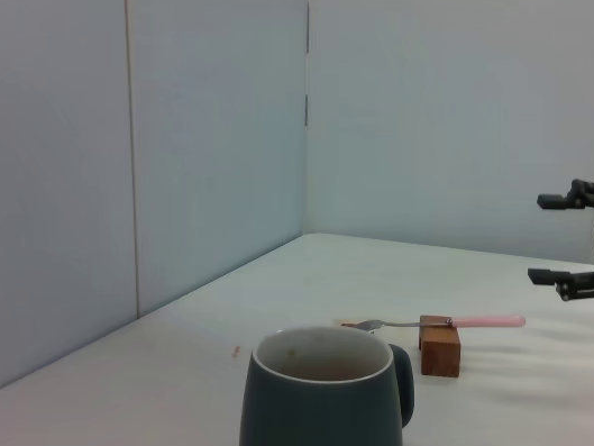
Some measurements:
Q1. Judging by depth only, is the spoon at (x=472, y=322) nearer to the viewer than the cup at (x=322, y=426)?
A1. Nope

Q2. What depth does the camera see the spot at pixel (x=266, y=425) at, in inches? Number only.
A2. 13.9

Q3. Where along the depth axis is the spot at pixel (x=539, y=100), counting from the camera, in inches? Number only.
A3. 35.7

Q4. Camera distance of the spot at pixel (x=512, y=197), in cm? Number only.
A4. 93.8

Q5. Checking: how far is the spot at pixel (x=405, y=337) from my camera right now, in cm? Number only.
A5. 63.3

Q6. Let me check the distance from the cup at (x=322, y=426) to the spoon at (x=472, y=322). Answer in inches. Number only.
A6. 12.4

